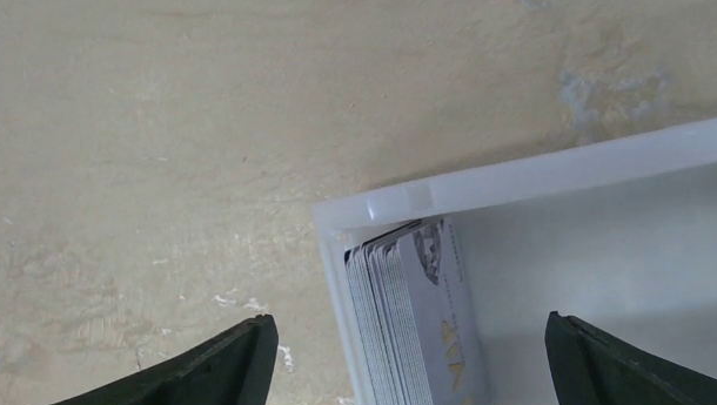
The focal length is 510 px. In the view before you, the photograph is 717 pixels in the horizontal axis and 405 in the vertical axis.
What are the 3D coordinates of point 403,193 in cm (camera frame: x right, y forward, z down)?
(2.0, 22.4, -0.4)

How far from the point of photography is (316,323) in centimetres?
24.4

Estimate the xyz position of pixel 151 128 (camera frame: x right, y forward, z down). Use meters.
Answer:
(-0.100, 0.261, -0.036)

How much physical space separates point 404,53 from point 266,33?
0.07 meters

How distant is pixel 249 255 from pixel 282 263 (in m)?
0.02

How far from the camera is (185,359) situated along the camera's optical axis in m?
0.11

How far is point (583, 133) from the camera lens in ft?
0.65

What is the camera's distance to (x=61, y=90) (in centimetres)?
27.6

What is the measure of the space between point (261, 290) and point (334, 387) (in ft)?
0.19

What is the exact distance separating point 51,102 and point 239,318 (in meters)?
0.15

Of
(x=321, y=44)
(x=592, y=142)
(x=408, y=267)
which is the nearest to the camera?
(x=408, y=267)

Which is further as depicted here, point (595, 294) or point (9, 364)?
point (9, 364)

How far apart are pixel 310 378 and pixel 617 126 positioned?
0.18m

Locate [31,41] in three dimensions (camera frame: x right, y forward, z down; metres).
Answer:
(-0.165, 0.279, -0.081)

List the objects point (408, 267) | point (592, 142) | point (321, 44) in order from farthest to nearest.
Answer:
point (321, 44) → point (592, 142) → point (408, 267)

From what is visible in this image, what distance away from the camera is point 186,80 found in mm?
253

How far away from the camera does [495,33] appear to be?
204 mm

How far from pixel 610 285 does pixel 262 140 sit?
166mm

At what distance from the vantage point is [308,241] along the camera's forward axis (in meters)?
0.24

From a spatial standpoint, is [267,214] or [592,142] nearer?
[592,142]

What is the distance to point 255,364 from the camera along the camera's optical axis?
0.13 m

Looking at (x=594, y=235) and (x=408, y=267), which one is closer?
(x=408, y=267)

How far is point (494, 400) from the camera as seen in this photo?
22.0 cm
